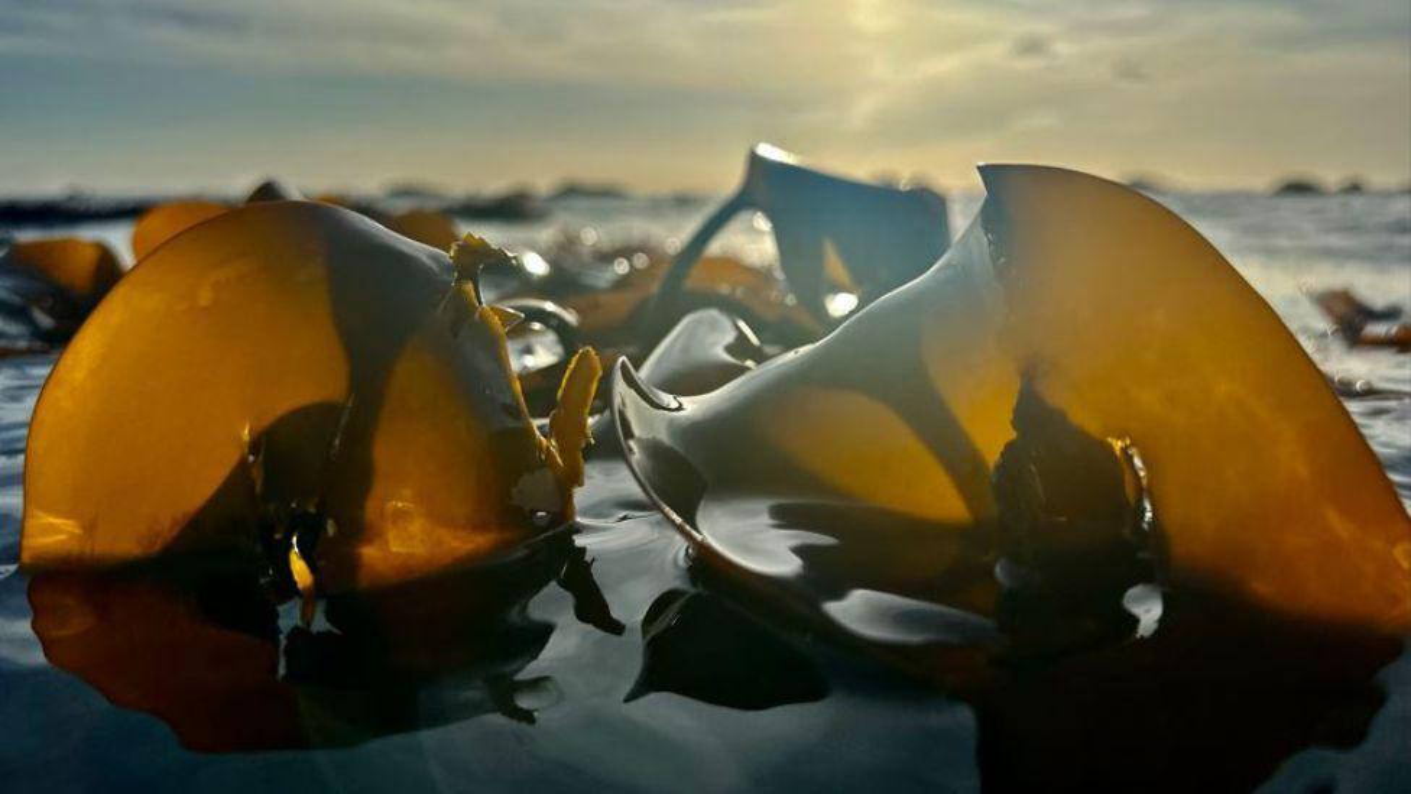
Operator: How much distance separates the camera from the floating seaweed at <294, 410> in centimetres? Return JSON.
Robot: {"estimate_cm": 51.3}
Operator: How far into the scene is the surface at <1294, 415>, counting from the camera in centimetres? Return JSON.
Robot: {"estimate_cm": 45.8}
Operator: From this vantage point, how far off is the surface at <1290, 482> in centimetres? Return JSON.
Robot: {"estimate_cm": 45.9}
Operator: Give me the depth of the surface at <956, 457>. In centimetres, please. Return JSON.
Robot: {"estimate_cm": 49.7}
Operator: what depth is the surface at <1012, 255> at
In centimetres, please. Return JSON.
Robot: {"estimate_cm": 48.5}
